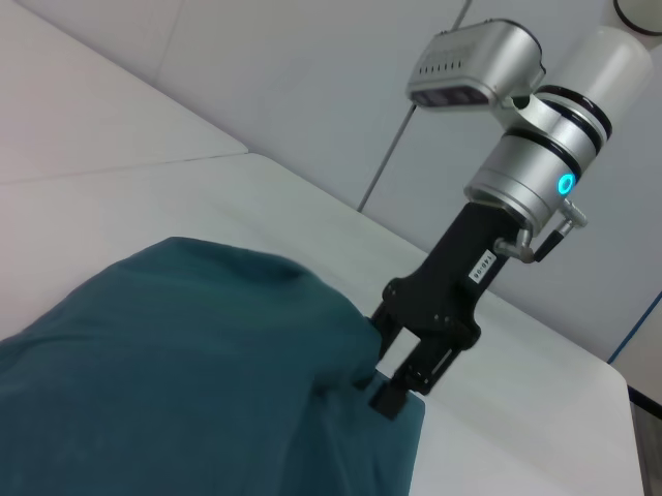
Tell me the distance from the viewpoint to the surface at column 149, row 367. Measure in centimetres. Number only. -> 39.0
Tell me the distance from the viewpoint to the surface at column 254, row 354. Measure in centimetres. Number only. -> 44.0
Tell me the distance from the viewpoint to the surface at column 217, row 87. Measure in centimetres. Number only. -> 94.1
Tell me the distance from the viewpoint to the shirt at column 187, row 362. Measure in centimetres. Number only. -> 40.7
